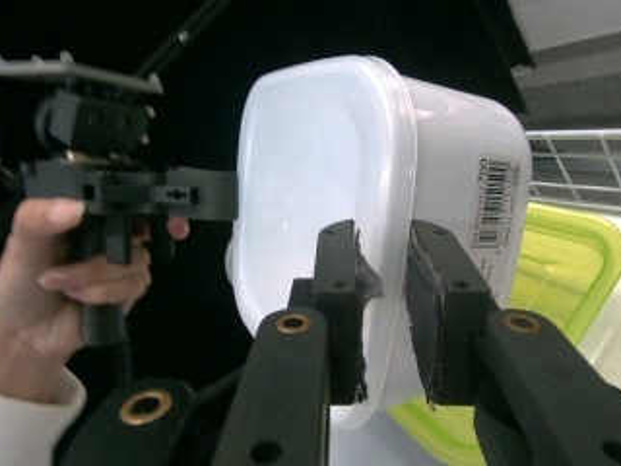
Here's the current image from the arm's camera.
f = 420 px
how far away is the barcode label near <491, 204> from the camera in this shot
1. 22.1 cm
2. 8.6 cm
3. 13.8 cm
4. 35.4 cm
3.
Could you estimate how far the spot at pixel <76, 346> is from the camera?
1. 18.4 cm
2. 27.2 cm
2.
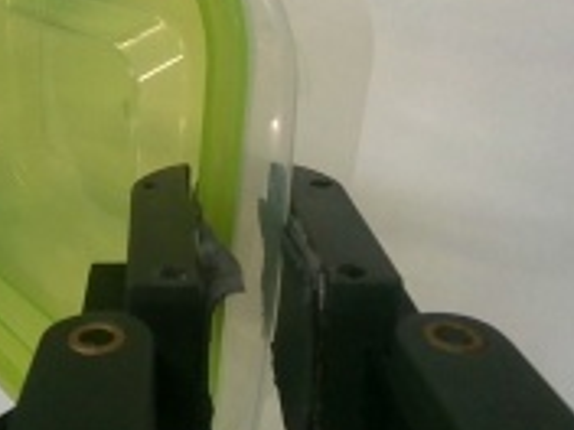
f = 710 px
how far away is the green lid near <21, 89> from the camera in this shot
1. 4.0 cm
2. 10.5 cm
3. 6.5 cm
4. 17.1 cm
4.
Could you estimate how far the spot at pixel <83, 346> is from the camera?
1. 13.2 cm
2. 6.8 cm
2.
